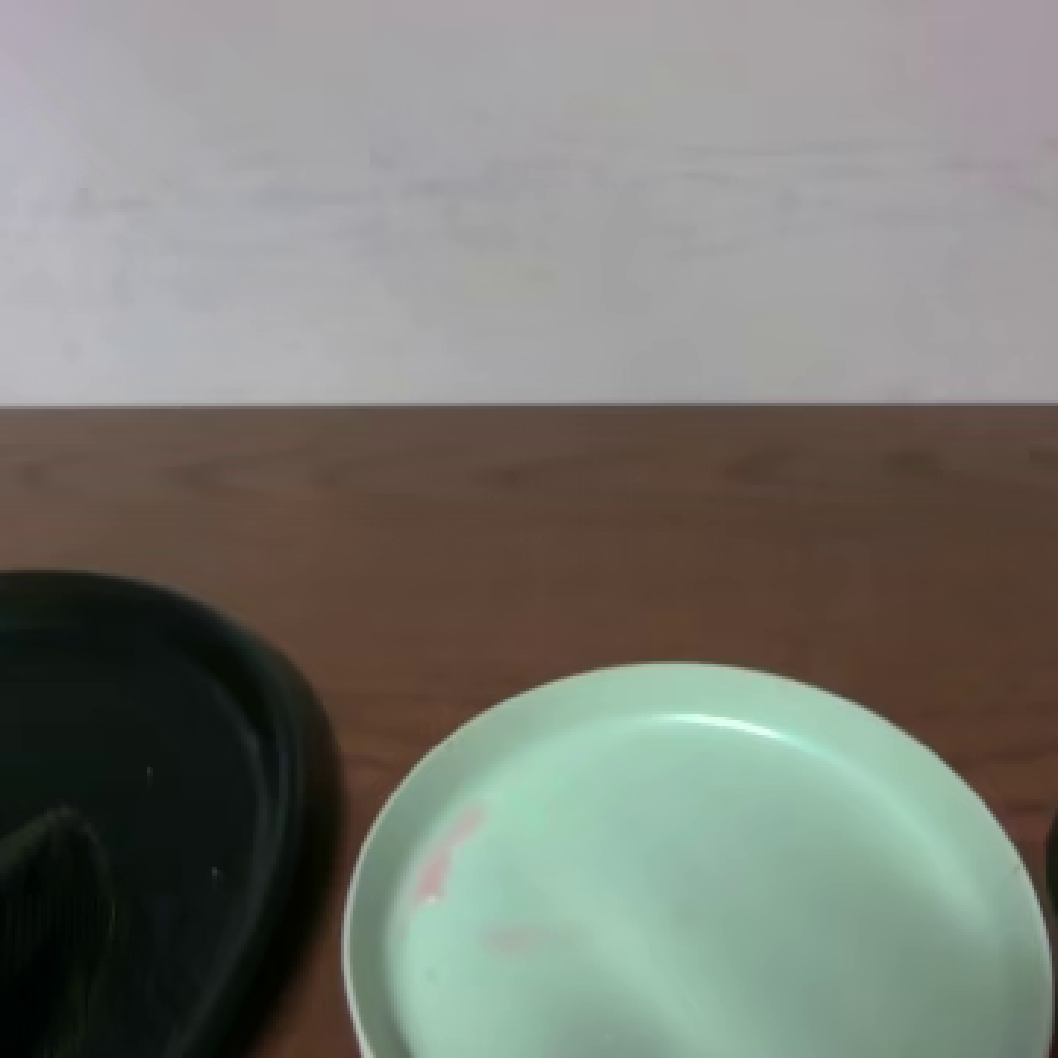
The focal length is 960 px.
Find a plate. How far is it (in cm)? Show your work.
Location: (686, 868)
Edge pixels: (360, 861), (1018, 861)
Span in the image = 1018 - 360 = 658 px
Physical span ~ 18.7 cm
Depth = focal length * physical span / span in the image = 960 * 18.7 / 658 = 27.3 cm
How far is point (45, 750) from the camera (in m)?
0.363
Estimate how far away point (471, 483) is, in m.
0.548
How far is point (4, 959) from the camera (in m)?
0.079
